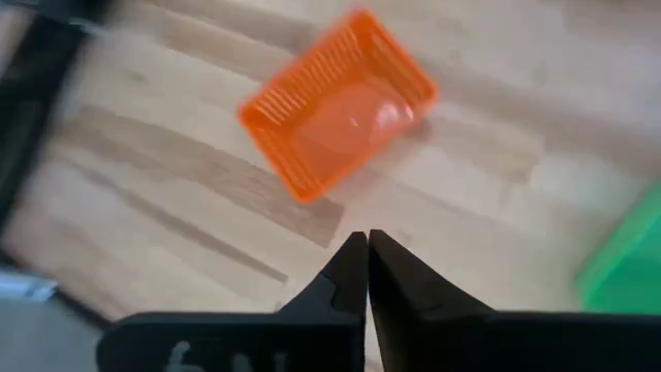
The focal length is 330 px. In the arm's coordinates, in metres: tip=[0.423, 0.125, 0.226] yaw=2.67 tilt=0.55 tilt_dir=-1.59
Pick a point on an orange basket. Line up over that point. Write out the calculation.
Orange basket: at (354, 93)
Going straight down, the gripper lands at: (405, 234)
Gap right in the picture ≈ -0.049 m
Gap up in the picture ≈ 0.149 m
Picture right, in the arm's axes = (cos(yaw), sin(yaw)) = (cos(2.67), sin(2.67)) = (-0.891, 0.454)
Picture up, in the arm's axes = (-sin(yaw), cos(yaw)) = (-0.454, -0.891)
Move = gap right * picture right + gap up * picture up = -0.049 * (-0.891, 0.454) + 0.149 * (-0.454, -0.891) = (-0.024, -0.155) m
New position = tip + move = (0.423, 0.125) + (-0.024, -0.155) = (0.399, -0.030) m
Distance to move = sqrt((-0.024)^2 + (-0.155)^2) = 0.157 m
Lined up before moving (within 0.02 m)? 0.157 >= 0.02, so no
